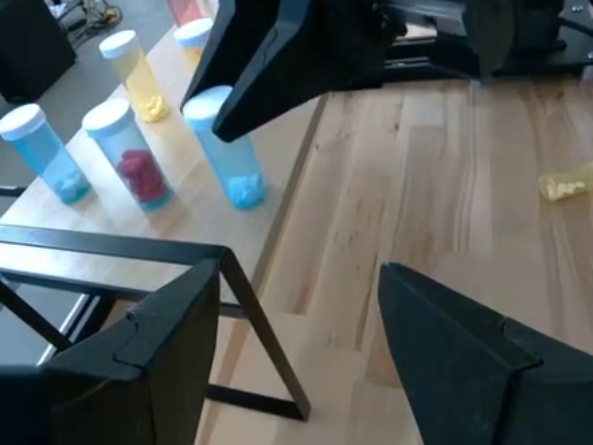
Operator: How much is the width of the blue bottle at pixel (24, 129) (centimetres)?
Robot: 2.2 centimetres
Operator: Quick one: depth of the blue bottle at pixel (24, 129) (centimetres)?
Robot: 24.0 centimetres
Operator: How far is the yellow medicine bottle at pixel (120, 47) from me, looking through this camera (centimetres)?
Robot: 28.8 centimetres
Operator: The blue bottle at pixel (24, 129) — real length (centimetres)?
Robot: 6.2 centimetres
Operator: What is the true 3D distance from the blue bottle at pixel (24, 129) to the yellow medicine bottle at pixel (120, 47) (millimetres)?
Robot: 87 millimetres
